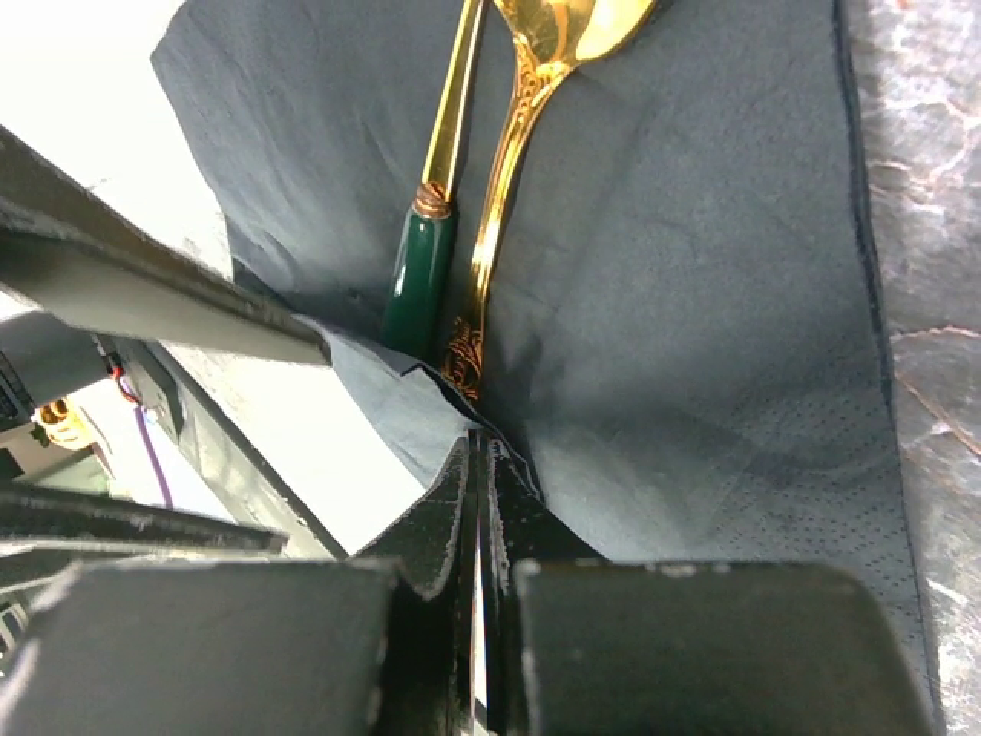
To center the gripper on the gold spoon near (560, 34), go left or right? right
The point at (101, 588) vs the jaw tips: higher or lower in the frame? lower
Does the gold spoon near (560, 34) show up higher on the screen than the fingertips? yes
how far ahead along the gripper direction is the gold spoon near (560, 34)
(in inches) 0.7
